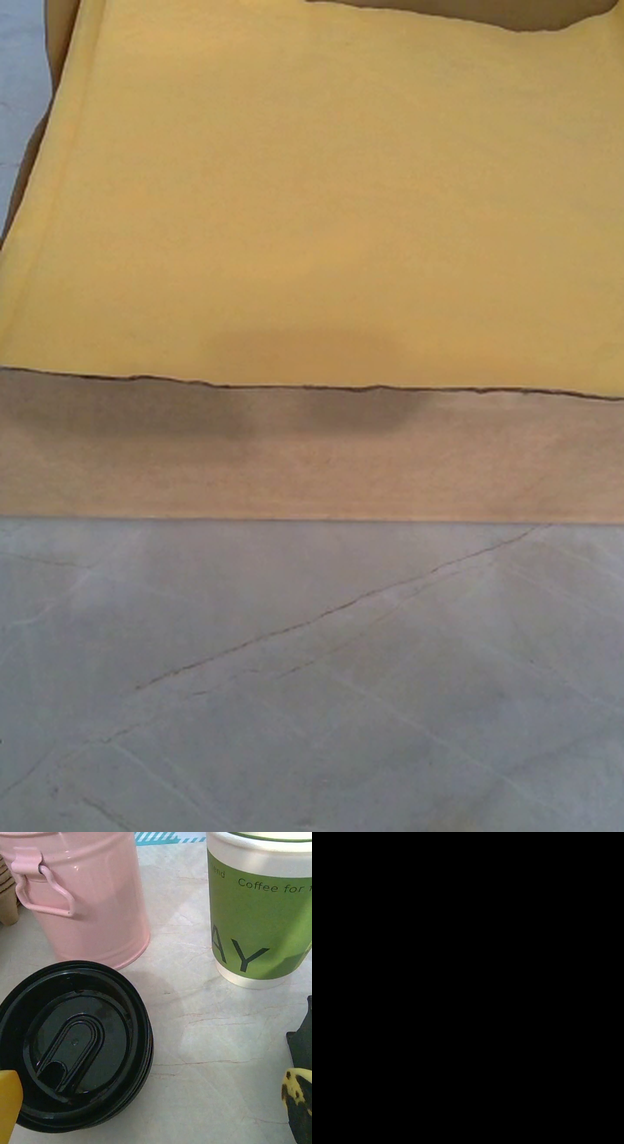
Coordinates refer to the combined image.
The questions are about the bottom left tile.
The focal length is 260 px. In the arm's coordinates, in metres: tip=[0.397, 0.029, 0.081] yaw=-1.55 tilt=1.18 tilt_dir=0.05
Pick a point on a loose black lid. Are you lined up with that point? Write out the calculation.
Loose black lid: pixel (69, 1043)
Where the gripper would land if lowered vertically: (163, 1129)
Offset right in the picture ≈ -0.051 m
Offset up in the picture ≈ 0.041 m
Picture right, in the arm's axes = (cos(yaw), sin(yaw)) = (cos(-1.55), sin(-1.55)) = (0.021, -1.000)
Picture up, in the arm's axes = (-sin(yaw), cos(yaw)) = (1.000, 0.021)
Move = offset right × picture right + offset up × picture up = -0.051 × (0.021, -1.000) + 0.041 × (1.000, 0.021) = (0.040, 0.052) m
Target = tip + move = (0.397, 0.029) + (0.040, 0.052) = (0.437, 0.081) m
Distance to move = √(0.040² + 0.052²) = 0.066 m
Lined up (within 0.02 m)? 0.066 ≥ 0.02, so no
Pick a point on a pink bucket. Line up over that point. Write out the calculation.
Pink bucket: pixel (89, 890)
Where the gripper would land if lowered vertically: (163, 1129)
Offset right in the picture ≈ -0.036 m
Offset up in the picture ≈ 0.118 m
Picture right, in the arm's axes = (cos(yaw), sin(yaw)) = (cos(-1.55), sin(-1.55)) = (0.021, -1.000)
Picture up, in the arm's axes = (-sin(yaw), cos(yaw)) = (1.000, 0.021)
Move = offset right × picture right + offset up × picture up = -0.036 × (0.021, -1.000) + 0.118 × (1.000, 0.021) = (0.117, 0.038) m
Target = tip + move = (0.397, 0.029) + (0.117, 0.038) = (0.514, 0.067) m
Distance to move = √(0.117² + 0.038²) = 0.123 m
Lined up before moving (within 0.02 m)? 0.123 ≥ 0.02, so no
